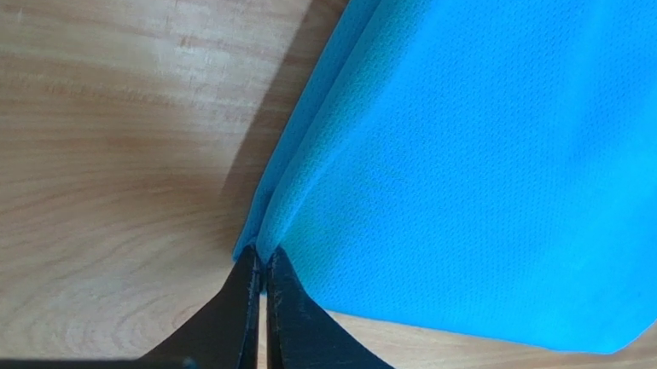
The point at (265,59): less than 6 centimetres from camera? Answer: no
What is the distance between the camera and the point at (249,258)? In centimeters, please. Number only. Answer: 13.1
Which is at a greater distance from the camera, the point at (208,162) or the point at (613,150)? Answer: point at (613,150)
